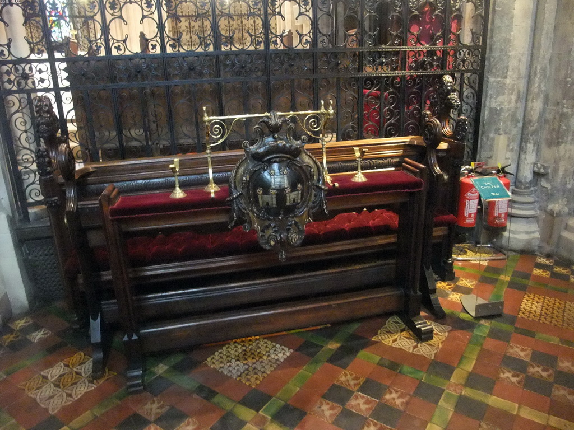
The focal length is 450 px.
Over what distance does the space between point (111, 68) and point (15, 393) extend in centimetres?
250

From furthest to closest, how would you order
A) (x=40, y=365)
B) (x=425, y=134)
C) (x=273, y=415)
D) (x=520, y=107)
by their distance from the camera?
(x=520, y=107) → (x=425, y=134) → (x=40, y=365) → (x=273, y=415)

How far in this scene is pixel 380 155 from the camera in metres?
3.96

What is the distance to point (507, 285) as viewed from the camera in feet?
13.0

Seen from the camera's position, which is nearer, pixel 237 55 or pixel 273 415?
pixel 273 415

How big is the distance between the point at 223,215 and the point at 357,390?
4.41ft

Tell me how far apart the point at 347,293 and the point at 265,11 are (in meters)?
2.45

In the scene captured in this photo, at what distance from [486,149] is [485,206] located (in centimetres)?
62

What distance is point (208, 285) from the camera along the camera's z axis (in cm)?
319

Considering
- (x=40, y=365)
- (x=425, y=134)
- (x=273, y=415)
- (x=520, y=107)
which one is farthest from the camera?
(x=520, y=107)

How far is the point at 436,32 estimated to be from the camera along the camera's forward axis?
4461 mm

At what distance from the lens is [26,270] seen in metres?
3.85

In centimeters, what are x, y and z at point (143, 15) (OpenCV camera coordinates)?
(-118, -165, 371)

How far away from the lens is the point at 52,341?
11.1 feet

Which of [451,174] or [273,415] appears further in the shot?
[451,174]

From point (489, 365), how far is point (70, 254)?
119 inches

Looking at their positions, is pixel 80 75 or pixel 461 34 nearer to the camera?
pixel 80 75

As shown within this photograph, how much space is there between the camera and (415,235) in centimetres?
315

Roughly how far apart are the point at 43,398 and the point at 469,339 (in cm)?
285

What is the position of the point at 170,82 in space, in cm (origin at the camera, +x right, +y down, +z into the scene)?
(-98, -111, 375)

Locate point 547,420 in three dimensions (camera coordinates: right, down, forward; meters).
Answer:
(1.43, 1.13, 2.47)

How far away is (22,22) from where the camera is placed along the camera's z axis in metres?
3.76

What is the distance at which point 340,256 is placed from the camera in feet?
11.2
